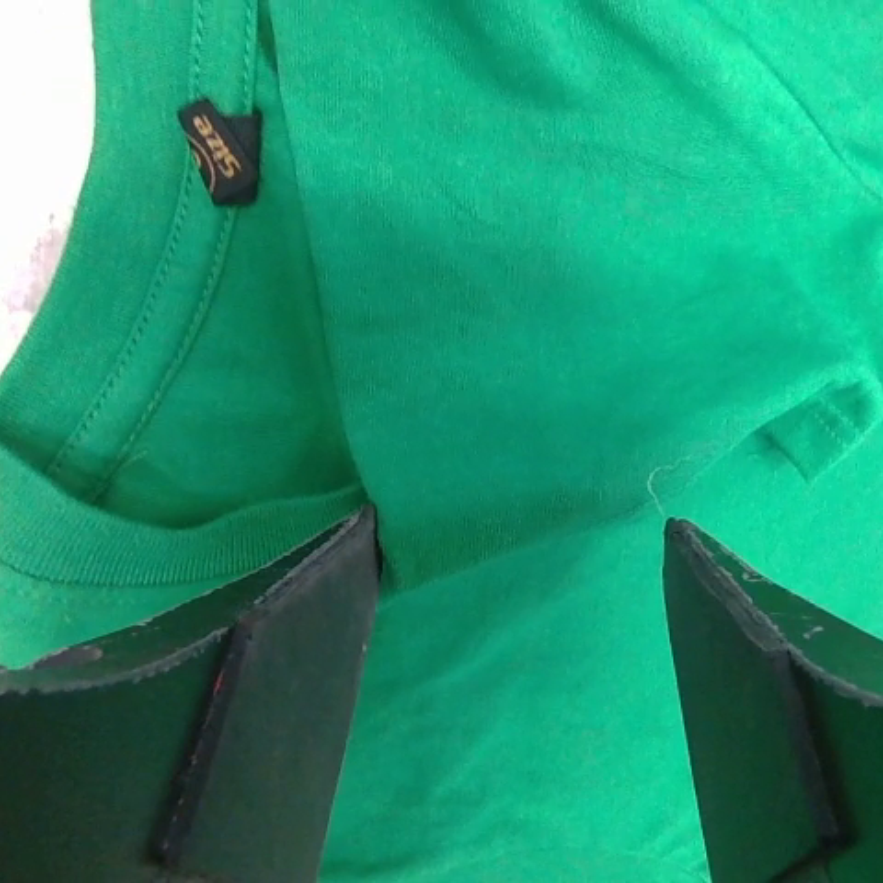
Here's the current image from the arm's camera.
(1) If the gripper shifted slightly right, as seen from its camera, would its distance to the ribbed collar become larger or smaller?
Solution: Larger.
(2) If you ran np.fliplr on the photo, which side would the ribbed collar appear on, left or right?
Solution: Right.
